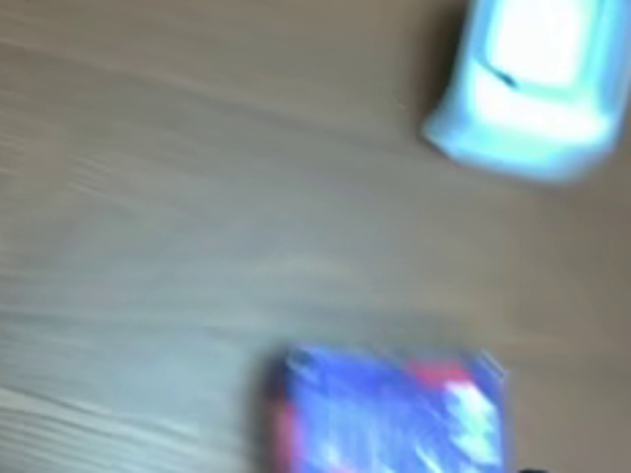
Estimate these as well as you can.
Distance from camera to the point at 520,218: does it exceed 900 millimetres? no
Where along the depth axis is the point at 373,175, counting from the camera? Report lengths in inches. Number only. 23.7
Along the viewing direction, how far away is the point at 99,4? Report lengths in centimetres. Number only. 56.7
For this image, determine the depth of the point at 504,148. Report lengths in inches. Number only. 24.0
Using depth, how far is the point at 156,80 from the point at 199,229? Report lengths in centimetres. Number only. 10.4
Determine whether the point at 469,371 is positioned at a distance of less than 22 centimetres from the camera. no
